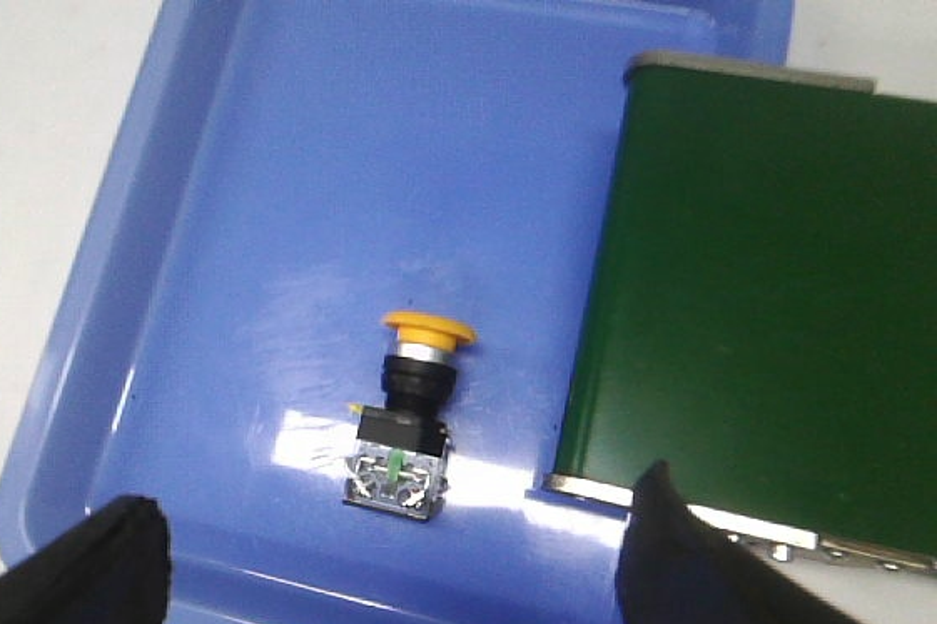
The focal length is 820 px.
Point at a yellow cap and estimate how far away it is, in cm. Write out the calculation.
Location: (423, 329)
Opposite edges: (383, 320), (474, 340)
Size in pixels = √((474 - 383)² + (340 - 320)²) = 93 px
Real size ≈ 3.6 cm
Depth = focal length × real size / size in pixels = 820 × 3.6 / 93 = 31.7 cm
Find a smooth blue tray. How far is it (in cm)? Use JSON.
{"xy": [341, 162], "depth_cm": 36.6}
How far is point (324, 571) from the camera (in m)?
0.328
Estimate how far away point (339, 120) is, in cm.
37.1
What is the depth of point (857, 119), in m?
0.275
